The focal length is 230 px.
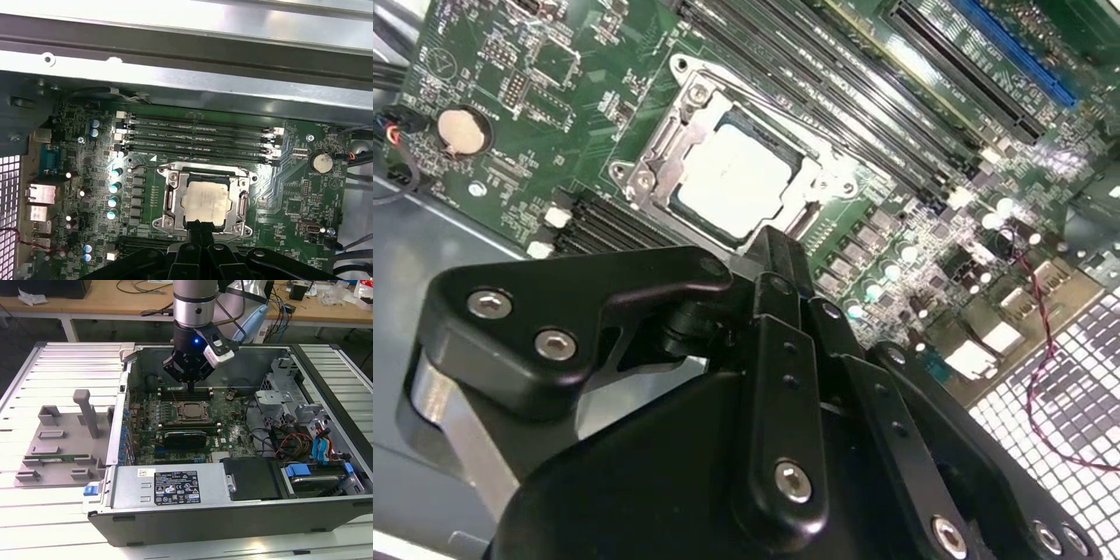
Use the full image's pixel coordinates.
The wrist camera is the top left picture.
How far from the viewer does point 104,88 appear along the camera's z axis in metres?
0.18

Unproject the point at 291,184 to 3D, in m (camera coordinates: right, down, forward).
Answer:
(0.109, 0.043, 0.239)

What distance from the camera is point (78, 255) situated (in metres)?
0.24

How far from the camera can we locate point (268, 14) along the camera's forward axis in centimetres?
25.2

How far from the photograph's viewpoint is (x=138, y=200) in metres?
0.23

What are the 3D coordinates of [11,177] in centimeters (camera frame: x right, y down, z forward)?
(-14.3, 2.9, 18.6)

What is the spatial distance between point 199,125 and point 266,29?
0.13 meters

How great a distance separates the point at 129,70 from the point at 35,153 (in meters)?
0.18

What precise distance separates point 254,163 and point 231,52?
0.17 meters

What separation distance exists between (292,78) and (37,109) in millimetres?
170

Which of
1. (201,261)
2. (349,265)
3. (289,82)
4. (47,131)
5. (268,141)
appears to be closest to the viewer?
(289,82)

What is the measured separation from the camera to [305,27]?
252 mm

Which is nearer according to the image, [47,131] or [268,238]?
[47,131]

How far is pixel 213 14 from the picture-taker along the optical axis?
0.25m

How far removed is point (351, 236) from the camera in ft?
0.84

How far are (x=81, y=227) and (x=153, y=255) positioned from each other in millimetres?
152

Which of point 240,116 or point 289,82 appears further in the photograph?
point 240,116

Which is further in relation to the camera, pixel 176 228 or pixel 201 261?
pixel 176 228

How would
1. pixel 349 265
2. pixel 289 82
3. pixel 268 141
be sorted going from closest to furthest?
pixel 289 82 → pixel 268 141 → pixel 349 265

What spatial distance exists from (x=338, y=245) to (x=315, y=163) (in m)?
0.09

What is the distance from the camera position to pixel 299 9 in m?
0.25

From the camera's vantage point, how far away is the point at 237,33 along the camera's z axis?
0.25m

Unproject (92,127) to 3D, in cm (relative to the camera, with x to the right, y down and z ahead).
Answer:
(-9.3, -1.5, 22.9)
